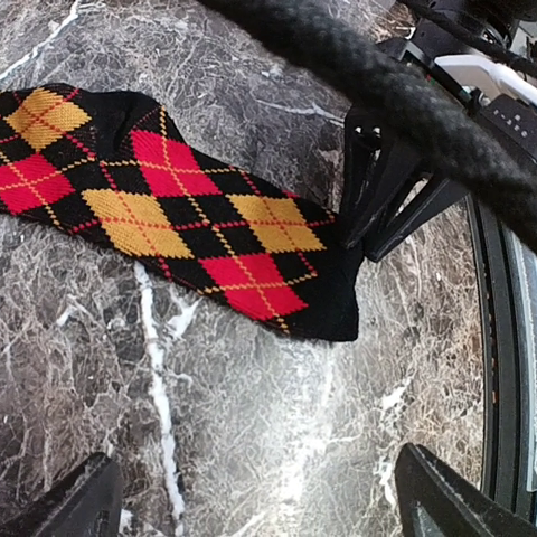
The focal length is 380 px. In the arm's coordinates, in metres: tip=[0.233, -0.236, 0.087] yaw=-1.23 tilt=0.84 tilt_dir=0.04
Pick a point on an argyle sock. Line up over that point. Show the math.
Argyle sock: at (100, 167)
Spot straight below the gripper: (207, 448)
Gap right in the picture ≈ -0.060 m
Gap up in the picture ≈ 0.129 m
Picture right, in the arm's axes = (cos(yaw), sin(yaw)) = (cos(-1.23), sin(-1.23)) = (0.334, -0.942)
Picture up, in the arm's axes = (-sin(yaw), cos(yaw)) = (0.942, 0.334)
Move = gap right * picture right + gap up * picture up = -0.060 * (0.334, -0.942) + 0.129 * (0.942, 0.334) = (0.101, 0.100) m
New position = tip + move = (0.233, -0.236) + (0.101, 0.100) = (0.334, -0.136) m
Length of the move = sqrt(0.101^2 + 0.100^2) = 0.142 m
Already lined up (within 0.02 m)? 0.142 >= 0.02, so no
